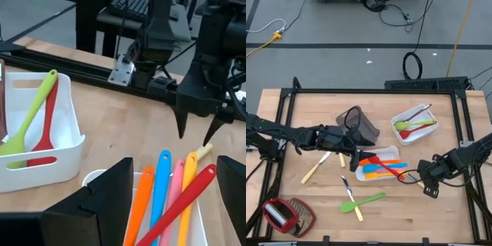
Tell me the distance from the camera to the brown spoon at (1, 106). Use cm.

34.7 centimeters

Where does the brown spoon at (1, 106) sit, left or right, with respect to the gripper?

Left

